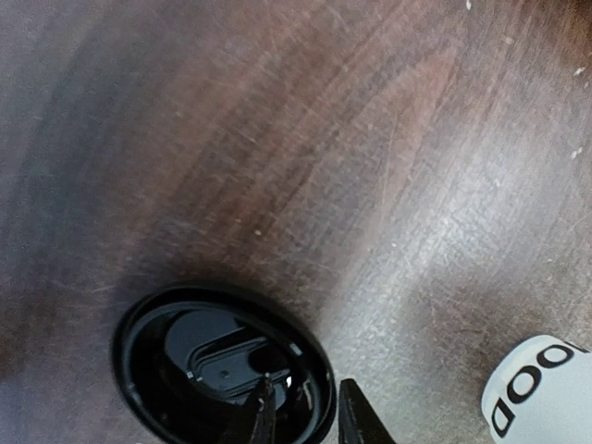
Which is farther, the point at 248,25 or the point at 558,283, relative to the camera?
the point at 558,283

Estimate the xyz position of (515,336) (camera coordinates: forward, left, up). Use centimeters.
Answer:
(12.7, -10.7, -5.3)

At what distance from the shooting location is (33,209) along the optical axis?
11.0 centimetres

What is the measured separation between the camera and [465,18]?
0.104m

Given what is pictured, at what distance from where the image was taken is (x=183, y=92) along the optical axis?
10.7 cm

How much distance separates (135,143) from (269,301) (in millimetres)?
82

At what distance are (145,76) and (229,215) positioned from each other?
2.70 inches

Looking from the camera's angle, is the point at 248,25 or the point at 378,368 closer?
the point at 248,25

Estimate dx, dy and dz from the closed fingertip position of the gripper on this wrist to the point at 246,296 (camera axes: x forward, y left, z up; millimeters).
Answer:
(15, 21, 30)

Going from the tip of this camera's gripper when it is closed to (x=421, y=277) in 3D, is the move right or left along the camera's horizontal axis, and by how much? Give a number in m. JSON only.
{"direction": "right", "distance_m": 0.047}

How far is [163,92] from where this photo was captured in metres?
0.106

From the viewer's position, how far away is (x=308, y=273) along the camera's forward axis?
4.65 inches

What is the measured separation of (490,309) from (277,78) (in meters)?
0.135

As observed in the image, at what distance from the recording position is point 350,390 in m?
0.082

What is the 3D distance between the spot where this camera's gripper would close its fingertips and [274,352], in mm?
23

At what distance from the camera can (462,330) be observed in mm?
125

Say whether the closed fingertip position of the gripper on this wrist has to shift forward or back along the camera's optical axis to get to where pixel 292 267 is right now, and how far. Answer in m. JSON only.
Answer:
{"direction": "forward", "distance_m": 0.025}

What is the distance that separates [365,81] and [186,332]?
12.0cm

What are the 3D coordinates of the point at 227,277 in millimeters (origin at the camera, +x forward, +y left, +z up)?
(117, 30, -18)

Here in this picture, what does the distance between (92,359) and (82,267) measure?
0.048m

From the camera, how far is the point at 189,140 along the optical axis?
109mm

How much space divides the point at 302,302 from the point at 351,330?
0.024 m

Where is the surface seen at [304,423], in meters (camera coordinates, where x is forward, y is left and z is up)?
(0.105, 0.000, -0.074)

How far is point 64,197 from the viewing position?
11.0cm
